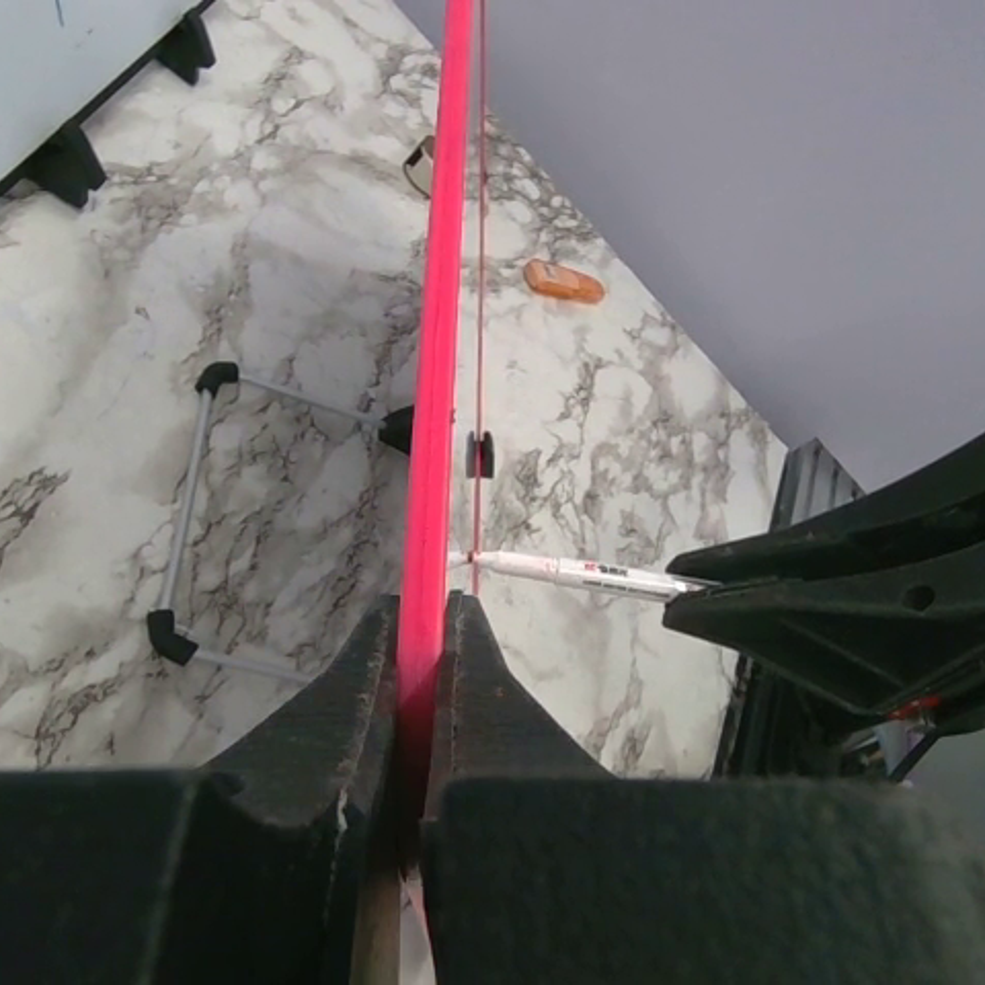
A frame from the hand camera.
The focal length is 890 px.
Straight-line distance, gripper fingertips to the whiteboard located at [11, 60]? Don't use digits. three hundred sixty-four millimetres
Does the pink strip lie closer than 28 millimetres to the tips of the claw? nope
